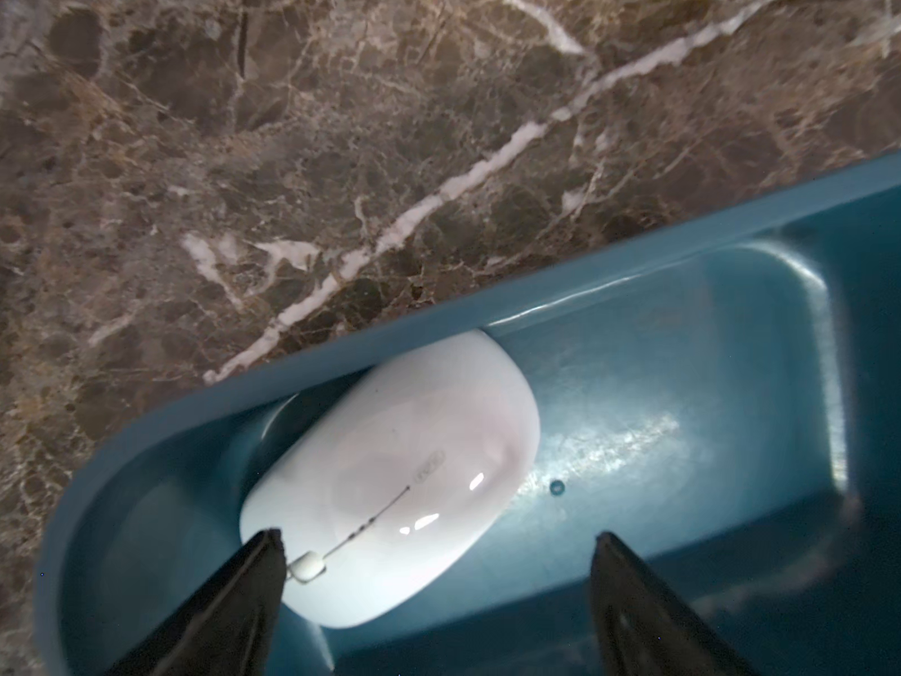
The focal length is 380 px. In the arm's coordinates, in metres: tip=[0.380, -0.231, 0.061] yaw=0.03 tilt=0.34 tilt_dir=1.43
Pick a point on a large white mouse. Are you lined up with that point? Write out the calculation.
Large white mouse: at (410, 466)
Going straight down, the gripper lands at: (432, 519)
Error right in the picture ≈ -0.006 m
Error up in the picture ≈ 0.015 m
Picture right, in the arm's axes = (cos(yaw), sin(yaw)) = (cos(0.03), sin(0.03)) = (1.000, 0.030)
Picture up, in the arm's axes = (-sin(yaw), cos(yaw)) = (-0.030, 1.000)
Move = error right × picture right + error up × picture up = -0.006 × (1.000, 0.030) + 0.015 × (-0.030, 1.000) = (-0.006, 0.015) m
New position = tip + move = (0.380, -0.231) + (-0.006, 0.015) = (0.374, -0.216) m
Length of the move = √((-0.006)² + 0.015²) = 0.016 m
Lined up (within 0.02 m)? 0.016 < 0.02, so yes
